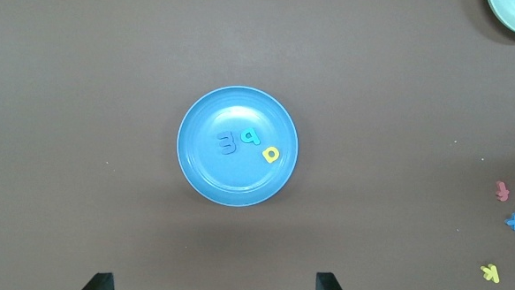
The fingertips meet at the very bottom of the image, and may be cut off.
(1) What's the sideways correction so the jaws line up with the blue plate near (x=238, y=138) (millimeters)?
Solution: right by 10 millimeters
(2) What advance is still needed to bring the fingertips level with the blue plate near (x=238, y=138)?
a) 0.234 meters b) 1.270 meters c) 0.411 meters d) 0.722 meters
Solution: c
